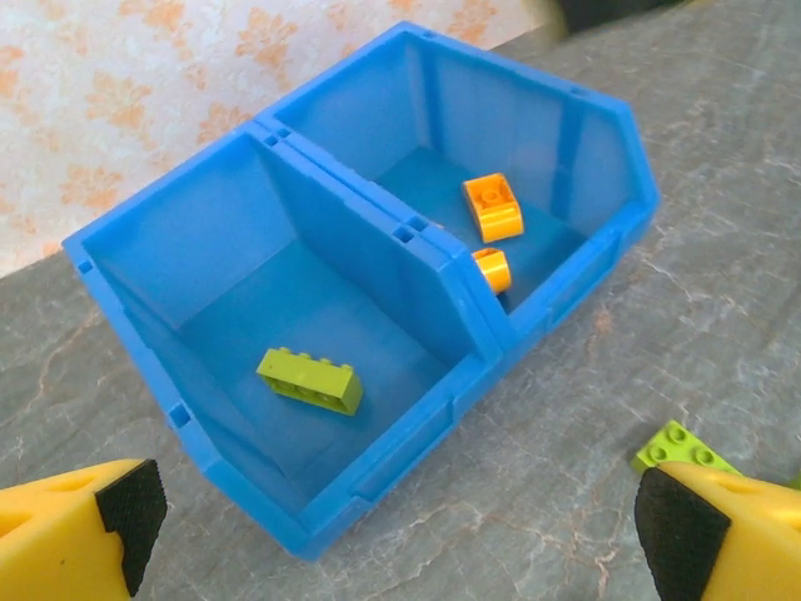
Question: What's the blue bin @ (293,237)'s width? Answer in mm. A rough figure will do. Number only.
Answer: 303

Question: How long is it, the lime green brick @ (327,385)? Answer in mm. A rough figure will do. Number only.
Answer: 69

